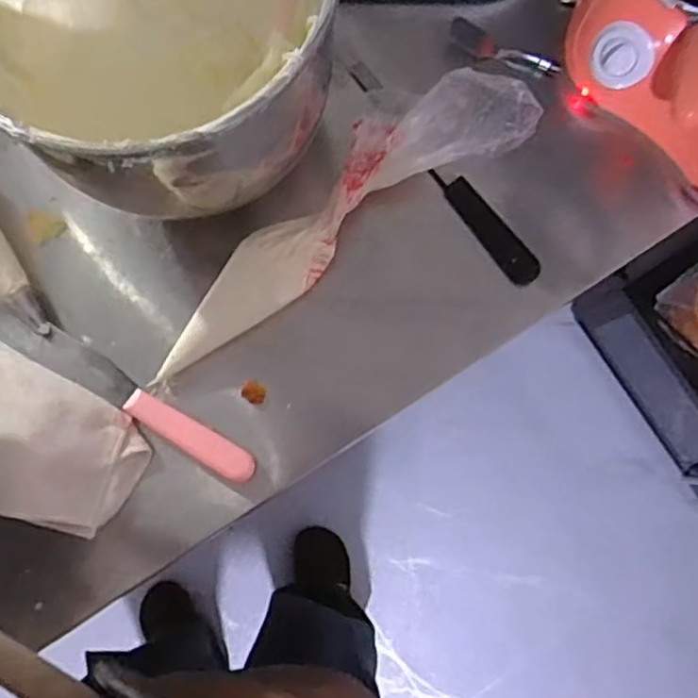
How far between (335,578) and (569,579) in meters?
0.446

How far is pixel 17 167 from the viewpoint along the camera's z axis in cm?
55.0

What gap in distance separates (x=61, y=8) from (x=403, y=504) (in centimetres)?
94.6

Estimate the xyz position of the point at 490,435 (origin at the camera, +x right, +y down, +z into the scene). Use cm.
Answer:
(27.0, 16.4, 131.8)

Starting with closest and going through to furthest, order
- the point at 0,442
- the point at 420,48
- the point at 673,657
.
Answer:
the point at 0,442 < the point at 420,48 < the point at 673,657

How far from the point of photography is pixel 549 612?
4.185ft

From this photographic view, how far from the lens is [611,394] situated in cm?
124.7

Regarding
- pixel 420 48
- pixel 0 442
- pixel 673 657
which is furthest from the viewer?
pixel 673 657

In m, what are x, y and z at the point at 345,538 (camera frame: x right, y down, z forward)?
(-0.006, 0.334, 1.221)

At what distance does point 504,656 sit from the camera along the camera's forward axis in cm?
122.7

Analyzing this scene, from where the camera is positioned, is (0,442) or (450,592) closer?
(0,442)

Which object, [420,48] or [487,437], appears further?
[487,437]

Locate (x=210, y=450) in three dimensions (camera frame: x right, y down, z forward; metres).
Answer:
(-0.103, 0.076, 0.519)

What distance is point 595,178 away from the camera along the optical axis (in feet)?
2.014

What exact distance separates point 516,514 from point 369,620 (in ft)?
1.183

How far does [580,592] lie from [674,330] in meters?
0.549

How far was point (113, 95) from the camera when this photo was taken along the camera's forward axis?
19.48 inches

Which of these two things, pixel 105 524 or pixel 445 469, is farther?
pixel 445 469

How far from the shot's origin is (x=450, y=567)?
1.230m

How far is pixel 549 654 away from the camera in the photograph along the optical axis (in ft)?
4.138

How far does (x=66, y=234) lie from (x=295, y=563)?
2.660 ft

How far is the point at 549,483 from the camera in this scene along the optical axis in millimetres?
1301

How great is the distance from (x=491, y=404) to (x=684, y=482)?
35.3 cm
